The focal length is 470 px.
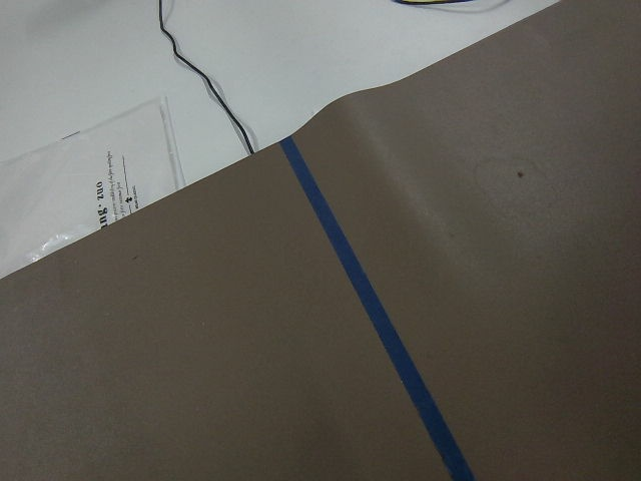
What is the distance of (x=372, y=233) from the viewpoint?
29.8 cm

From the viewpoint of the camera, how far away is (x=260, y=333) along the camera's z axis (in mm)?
285

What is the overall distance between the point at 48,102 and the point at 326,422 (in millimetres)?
585

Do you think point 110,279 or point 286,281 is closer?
point 286,281

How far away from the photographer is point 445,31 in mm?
512

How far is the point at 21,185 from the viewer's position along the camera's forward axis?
550mm

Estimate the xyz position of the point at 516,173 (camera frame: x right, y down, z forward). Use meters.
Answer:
(0.124, -0.044, 0.295)

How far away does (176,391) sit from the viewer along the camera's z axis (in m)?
0.280

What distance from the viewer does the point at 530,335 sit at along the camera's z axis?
0.249 metres

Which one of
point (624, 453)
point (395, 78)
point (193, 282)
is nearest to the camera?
point (624, 453)

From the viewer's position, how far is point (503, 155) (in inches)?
11.93

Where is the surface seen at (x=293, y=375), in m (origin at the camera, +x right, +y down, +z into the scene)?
(-0.016, 0.076, 0.268)

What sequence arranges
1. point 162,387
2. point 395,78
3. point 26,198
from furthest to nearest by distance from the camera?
point 26,198 → point 395,78 → point 162,387

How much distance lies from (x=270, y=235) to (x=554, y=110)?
207mm

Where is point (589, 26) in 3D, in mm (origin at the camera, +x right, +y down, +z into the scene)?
(194, -157, 335)

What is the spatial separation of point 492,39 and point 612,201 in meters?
0.156

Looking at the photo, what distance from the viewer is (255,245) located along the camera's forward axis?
1.032 ft

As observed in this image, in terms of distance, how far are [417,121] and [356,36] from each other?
0.856 ft

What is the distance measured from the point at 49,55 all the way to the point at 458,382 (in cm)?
71.2

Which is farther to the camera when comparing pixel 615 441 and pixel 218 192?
pixel 218 192

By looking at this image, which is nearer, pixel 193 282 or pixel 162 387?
pixel 162 387

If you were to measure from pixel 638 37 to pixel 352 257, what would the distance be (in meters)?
0.254

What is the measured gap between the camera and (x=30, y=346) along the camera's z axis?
0.319 meters
